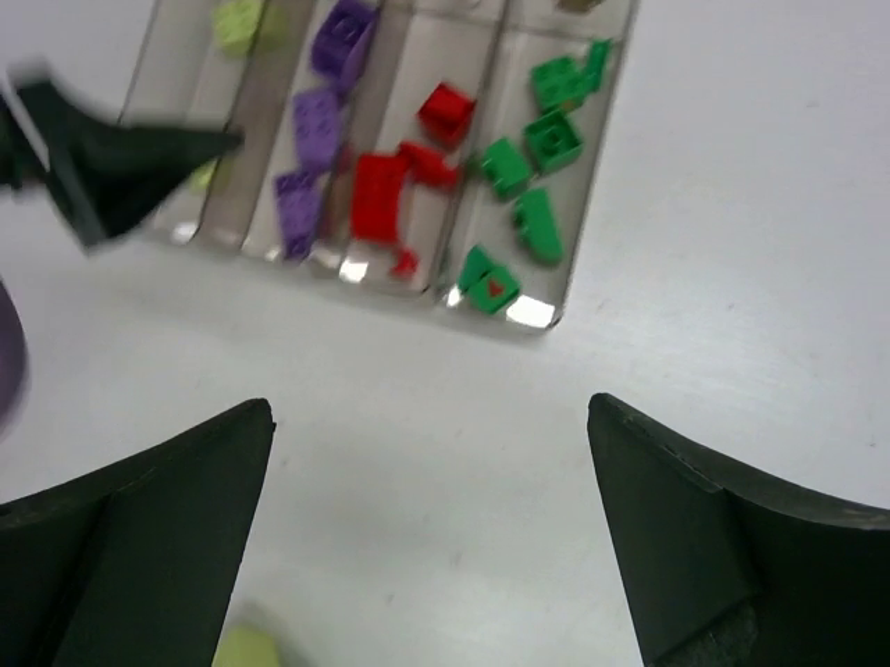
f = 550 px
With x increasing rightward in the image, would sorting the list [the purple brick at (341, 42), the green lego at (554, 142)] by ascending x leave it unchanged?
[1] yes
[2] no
1
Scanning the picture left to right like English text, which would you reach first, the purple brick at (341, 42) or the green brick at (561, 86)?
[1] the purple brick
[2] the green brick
1
